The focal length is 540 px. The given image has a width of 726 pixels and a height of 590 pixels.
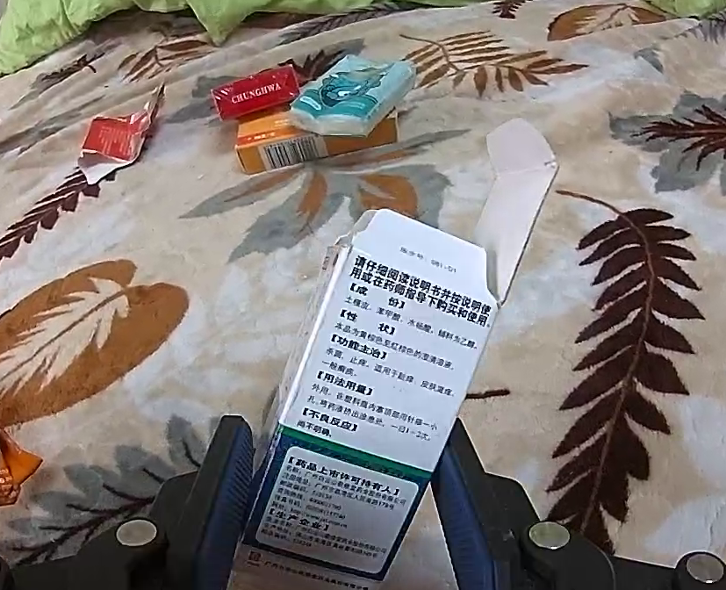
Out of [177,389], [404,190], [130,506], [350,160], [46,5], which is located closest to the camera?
[130,506]

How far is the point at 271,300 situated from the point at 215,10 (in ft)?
1.46

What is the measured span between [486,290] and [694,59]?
430 millimetres

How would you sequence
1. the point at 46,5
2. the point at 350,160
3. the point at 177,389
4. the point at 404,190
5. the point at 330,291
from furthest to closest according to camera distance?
the point at 46,5, the point at 350,160, the point at 404,190, the point at 177,389, the point at 330,291

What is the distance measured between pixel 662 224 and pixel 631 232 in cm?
2.0

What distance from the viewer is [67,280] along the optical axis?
0.28 meters

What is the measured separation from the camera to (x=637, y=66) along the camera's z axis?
36.1 centimetres

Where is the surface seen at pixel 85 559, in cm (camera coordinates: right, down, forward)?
(-4.1, 4.0, 6.6)

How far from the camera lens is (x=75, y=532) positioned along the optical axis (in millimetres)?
169

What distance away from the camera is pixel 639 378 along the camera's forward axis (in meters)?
0.18

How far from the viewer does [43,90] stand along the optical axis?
21.84 inches

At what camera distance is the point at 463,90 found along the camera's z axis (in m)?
0.38

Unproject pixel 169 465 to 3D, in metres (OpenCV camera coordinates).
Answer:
(-0.072, 0.065, 0.187)

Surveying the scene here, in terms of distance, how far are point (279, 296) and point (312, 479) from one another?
0.503 feet

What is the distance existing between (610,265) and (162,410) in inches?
8.06

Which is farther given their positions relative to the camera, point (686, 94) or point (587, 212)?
point (686, 94)

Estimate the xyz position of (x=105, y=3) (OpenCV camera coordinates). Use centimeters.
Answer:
(-31.1, -35.8, 53.5)

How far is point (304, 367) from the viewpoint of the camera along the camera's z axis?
0.336 feet

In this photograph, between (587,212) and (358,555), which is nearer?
(358,555)

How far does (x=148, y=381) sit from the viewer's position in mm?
220

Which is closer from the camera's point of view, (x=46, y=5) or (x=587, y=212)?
(x=587, y=212)

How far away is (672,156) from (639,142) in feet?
0.08

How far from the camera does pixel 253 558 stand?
103 mm
